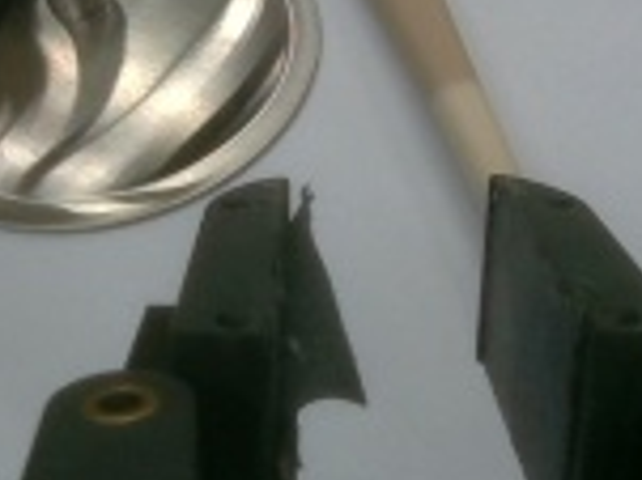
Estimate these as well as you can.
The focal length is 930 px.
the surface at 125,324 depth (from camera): 24.7 centimeters
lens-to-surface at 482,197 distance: 25.9 centimeters
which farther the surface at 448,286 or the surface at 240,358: the surface at 448,286
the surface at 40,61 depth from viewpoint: 29.3 centimeters
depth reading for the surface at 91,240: 26.2 centimeters
